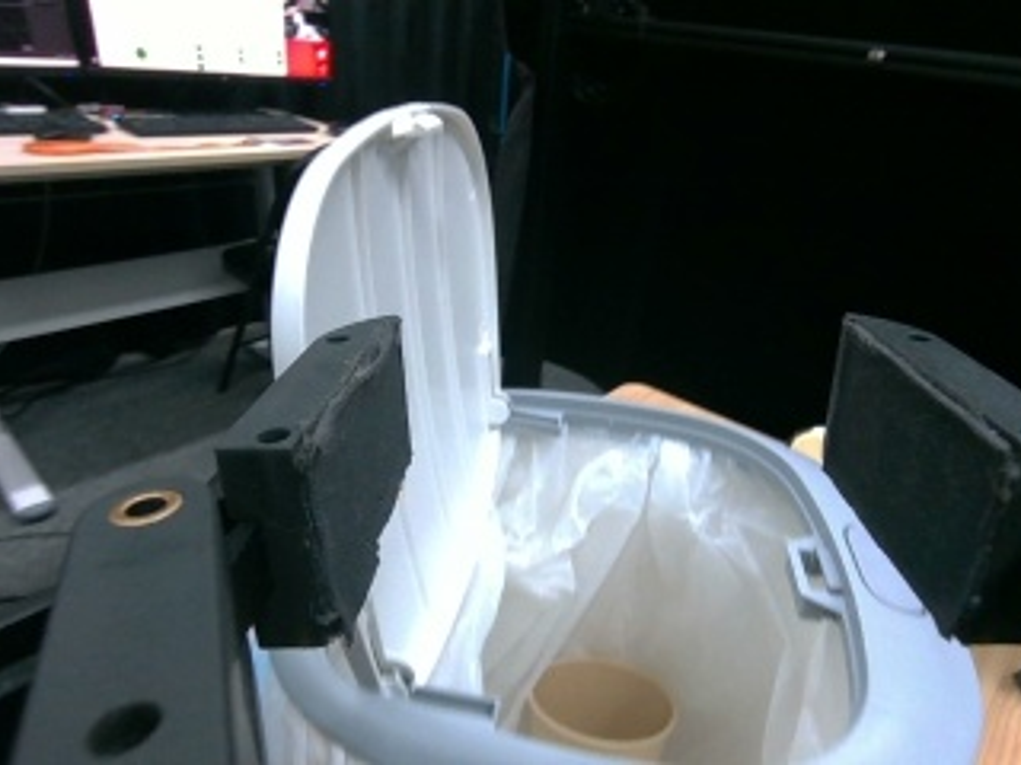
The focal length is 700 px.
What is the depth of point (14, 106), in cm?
149.0
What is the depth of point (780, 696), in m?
0.271
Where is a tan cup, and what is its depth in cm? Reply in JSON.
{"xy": [604, 709], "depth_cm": 33.8}
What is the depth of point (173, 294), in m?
1.854
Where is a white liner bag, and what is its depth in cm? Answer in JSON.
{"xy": [646, 540], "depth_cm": 31.2}
